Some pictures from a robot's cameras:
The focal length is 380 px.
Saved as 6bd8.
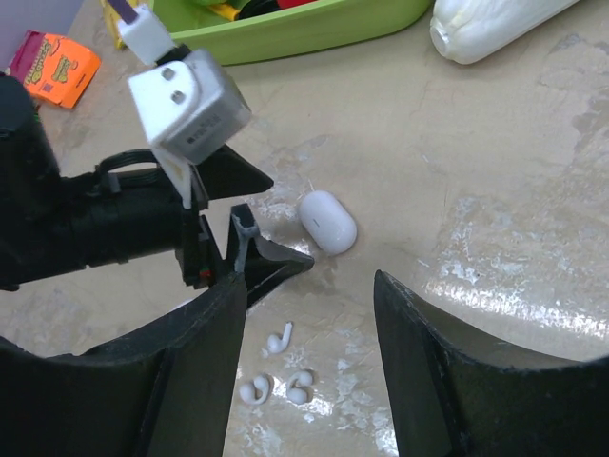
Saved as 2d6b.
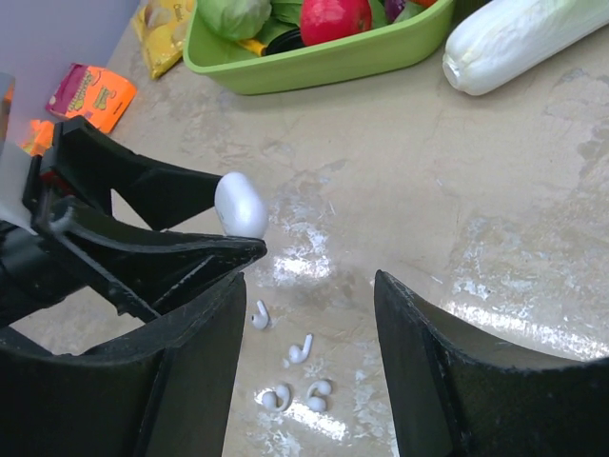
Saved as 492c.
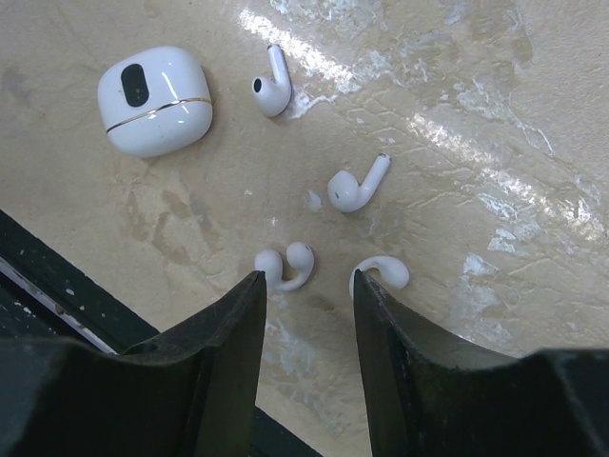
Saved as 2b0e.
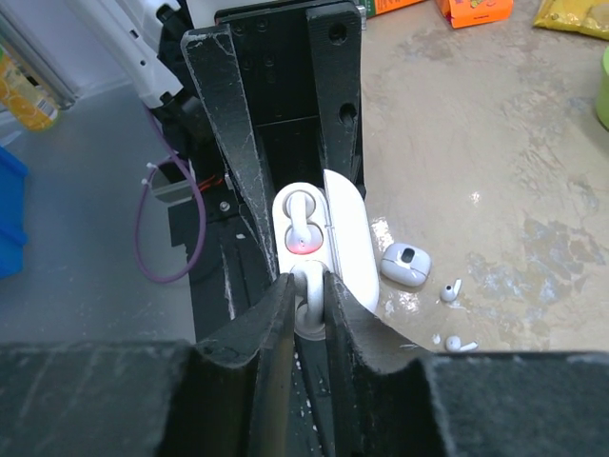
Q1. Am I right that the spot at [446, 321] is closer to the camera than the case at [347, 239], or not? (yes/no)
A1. No.

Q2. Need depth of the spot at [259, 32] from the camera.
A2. 16.1 centimetres.

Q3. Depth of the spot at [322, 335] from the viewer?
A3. 15.3 centimetres.

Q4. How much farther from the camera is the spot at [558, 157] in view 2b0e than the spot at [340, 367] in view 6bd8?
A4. 15.2 centimetres.

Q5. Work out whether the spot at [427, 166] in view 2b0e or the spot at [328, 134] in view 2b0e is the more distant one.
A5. The spot at [427, 166] in view 2b0e.

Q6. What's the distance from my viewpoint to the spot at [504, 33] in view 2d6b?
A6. 32.7 centimetres.

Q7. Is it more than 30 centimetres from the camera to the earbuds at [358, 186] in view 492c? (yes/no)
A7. No.

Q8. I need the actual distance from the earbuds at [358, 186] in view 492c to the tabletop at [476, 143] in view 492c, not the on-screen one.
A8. 5.3 centimetres.

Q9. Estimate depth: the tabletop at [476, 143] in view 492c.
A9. 15.7 centimetres.

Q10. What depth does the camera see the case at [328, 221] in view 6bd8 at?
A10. 33.9 centimetres.

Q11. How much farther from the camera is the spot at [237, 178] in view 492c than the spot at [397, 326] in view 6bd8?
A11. 7.7 centimetres.

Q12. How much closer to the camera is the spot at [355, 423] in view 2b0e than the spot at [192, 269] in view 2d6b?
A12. 16.8 centimetres.

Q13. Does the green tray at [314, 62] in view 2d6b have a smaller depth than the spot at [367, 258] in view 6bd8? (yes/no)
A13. No.

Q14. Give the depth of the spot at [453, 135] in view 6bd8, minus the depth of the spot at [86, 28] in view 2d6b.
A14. -37.9 centimetres.

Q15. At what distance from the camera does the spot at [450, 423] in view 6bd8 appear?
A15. 6.7 centimetres.

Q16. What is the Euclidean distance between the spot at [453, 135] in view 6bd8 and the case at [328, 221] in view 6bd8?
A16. 14.0 centimetres.

